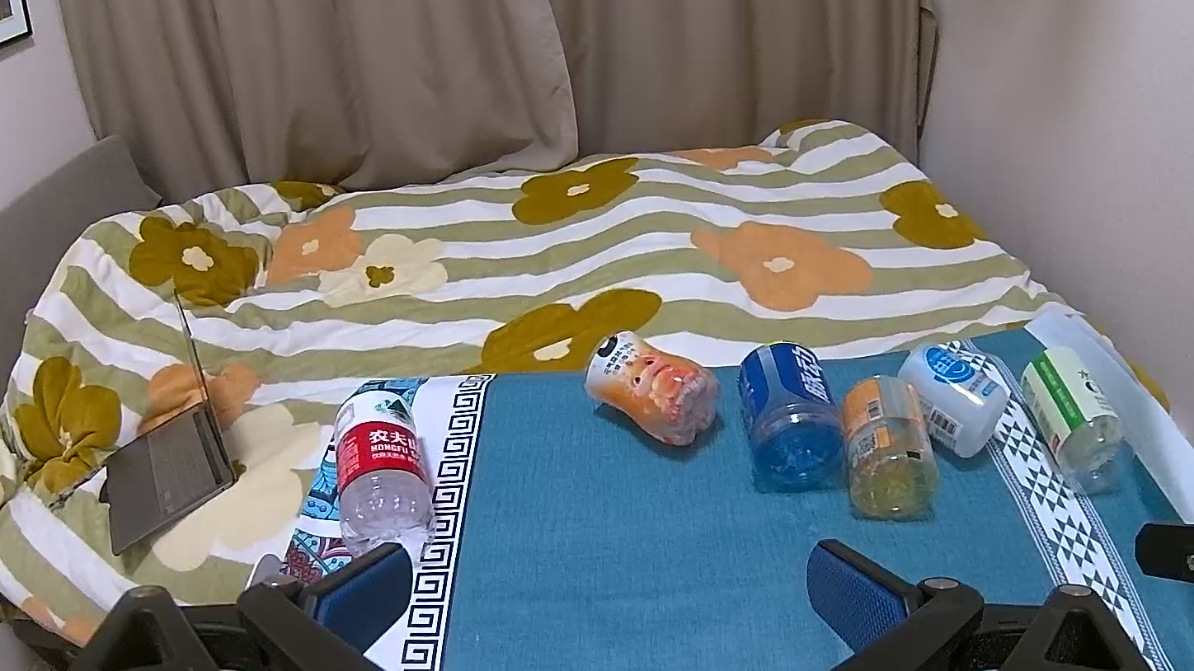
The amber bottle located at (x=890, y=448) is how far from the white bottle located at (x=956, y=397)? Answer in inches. 3.3 in.
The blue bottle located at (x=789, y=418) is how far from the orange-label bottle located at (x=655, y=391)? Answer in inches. 3.6 in.
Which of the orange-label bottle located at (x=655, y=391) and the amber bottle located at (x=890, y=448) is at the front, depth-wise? The amber bottle.
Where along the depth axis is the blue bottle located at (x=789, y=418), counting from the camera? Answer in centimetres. 37.3 cm.
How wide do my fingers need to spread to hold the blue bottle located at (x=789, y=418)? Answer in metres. 0.058 m.
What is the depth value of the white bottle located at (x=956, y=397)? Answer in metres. 0.380 m.
